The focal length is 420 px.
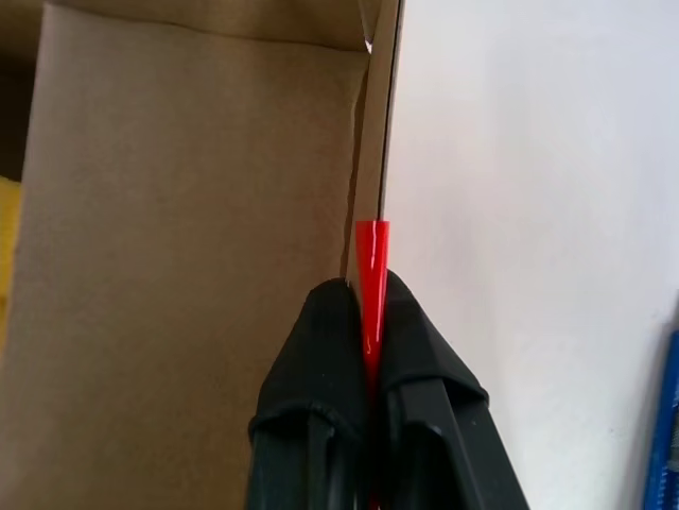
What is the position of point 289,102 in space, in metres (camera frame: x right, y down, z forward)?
(-0.017, -0.055, 0.163)

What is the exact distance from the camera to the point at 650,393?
204 mm

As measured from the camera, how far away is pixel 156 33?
163 millimetres

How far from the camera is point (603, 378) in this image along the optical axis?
20.4 cm

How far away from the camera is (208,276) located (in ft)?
0.505

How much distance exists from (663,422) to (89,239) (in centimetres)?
27.1

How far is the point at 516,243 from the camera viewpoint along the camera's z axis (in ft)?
0.678

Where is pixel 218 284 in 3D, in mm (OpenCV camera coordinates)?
(-42, 14, 154)

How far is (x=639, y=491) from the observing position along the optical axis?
200mm

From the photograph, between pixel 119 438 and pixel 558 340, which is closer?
pixel 119 438

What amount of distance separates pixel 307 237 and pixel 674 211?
0.633 ft

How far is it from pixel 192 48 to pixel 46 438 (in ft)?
0.492

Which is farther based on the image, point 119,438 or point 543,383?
point 543,383

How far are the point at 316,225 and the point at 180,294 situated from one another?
56 millimetres

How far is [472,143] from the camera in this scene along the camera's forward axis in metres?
0.209

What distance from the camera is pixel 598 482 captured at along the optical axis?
0.655 feet

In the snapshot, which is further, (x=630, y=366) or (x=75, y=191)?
(x=630, y=366)

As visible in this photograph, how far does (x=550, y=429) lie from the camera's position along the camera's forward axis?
20.0 cm

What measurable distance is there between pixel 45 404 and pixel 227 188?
9.7 centimetres

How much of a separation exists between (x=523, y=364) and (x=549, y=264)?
0.051 meters

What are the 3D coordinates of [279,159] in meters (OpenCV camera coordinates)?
(-0.020, -0.032, 0.161)
